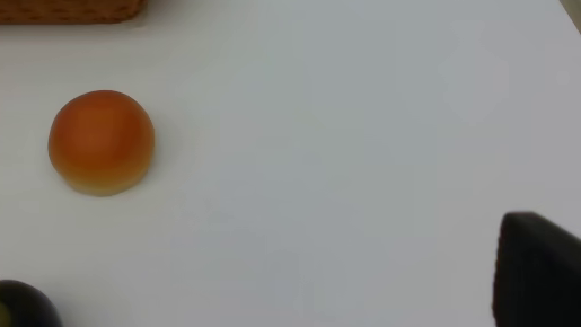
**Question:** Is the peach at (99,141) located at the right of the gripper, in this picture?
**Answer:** no

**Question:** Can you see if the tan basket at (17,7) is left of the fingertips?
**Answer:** yes

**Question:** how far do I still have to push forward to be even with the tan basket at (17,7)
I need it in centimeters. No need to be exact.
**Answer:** 41 cm

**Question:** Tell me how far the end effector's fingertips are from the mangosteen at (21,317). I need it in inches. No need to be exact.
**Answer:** 10 in

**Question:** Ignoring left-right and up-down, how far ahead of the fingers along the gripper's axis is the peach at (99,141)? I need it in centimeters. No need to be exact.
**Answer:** 27 cm

